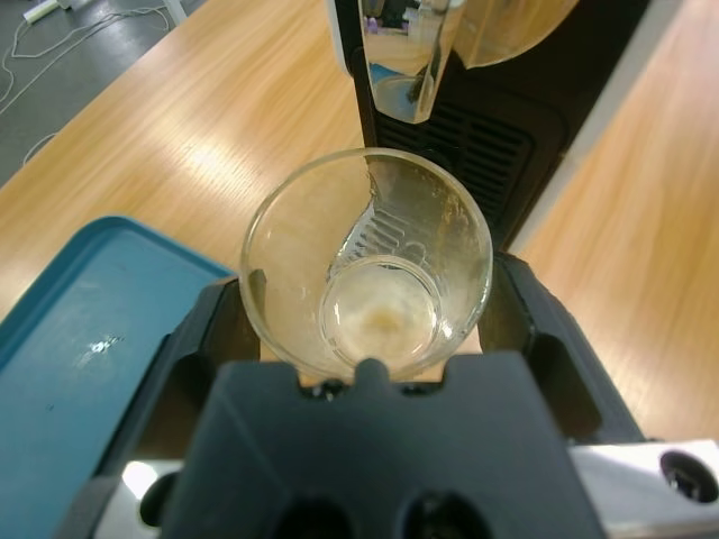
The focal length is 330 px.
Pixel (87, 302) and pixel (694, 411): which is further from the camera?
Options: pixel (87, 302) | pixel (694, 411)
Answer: pixel (87, 302)
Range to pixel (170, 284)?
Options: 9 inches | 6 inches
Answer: 9 inches
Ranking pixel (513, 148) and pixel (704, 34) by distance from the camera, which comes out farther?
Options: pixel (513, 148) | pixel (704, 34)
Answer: pixel (704, 34)
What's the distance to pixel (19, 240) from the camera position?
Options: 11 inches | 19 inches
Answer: 11 inches
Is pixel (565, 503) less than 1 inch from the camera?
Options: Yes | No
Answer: No
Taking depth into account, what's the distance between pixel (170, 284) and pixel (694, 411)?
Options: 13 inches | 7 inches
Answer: 13 inches
